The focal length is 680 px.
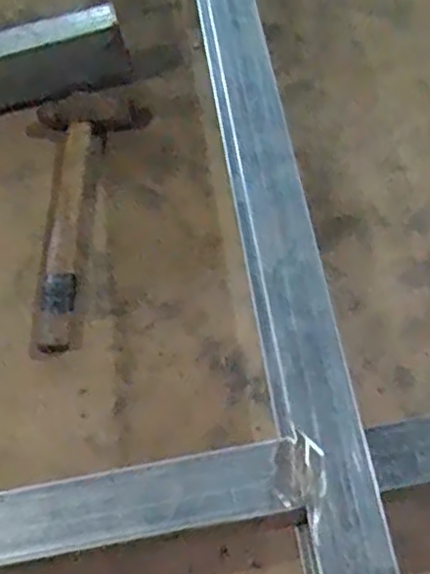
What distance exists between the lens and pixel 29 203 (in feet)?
2.768

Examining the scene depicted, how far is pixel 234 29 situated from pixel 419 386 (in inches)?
16.52

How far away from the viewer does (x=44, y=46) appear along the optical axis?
0.870 meters

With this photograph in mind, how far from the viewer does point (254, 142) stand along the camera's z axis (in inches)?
24.63

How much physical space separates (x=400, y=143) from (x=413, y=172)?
4.9cm

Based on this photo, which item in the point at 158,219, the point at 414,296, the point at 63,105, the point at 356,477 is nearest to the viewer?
the point at 356,477

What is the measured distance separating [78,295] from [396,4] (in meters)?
0.639

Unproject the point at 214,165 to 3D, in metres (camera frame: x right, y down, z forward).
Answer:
(0.000, -0.148, 0.832)

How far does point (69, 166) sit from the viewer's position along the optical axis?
0.864 m

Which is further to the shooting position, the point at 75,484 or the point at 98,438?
the point at 98,438

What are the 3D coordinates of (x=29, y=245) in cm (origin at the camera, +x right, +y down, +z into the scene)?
(-21.3, -4.8, 80.5)

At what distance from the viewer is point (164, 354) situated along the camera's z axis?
2.357 feet

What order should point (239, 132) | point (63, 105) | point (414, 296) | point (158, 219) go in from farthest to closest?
1. point (63, 105)
2. point (158, 219)
3. point (414, 296)
4. point (239, 132)

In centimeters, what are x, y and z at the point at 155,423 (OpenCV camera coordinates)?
(-5.9, 13.8, 69.0)

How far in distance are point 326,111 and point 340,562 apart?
604mm

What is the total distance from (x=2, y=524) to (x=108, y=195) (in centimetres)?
46.4

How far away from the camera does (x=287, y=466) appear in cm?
45.5

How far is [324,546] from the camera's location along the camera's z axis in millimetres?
429

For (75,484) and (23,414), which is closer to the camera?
(75,484)

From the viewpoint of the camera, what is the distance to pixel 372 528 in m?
0.432

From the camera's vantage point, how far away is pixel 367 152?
82.9cm

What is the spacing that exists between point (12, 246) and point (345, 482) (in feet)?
1.691

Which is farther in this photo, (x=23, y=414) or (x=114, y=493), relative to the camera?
(x=23, y=414)
